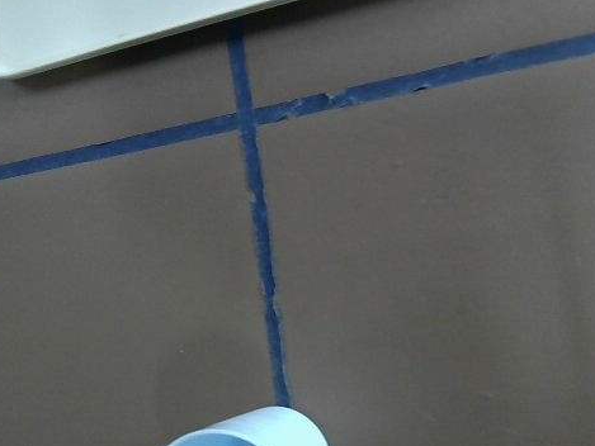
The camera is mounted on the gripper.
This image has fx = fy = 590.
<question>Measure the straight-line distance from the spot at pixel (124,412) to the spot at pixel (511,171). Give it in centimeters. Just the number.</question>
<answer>26.0</answer>
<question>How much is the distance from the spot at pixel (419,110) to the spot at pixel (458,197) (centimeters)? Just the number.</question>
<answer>5.0</answer>
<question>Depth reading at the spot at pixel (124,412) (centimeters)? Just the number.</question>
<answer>35.0</answer>
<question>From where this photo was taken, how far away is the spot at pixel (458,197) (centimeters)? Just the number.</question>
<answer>30.3</answer>
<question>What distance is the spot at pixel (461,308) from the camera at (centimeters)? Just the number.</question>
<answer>30.0</answer>
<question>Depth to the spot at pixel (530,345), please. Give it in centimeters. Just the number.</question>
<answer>29.0</answer>
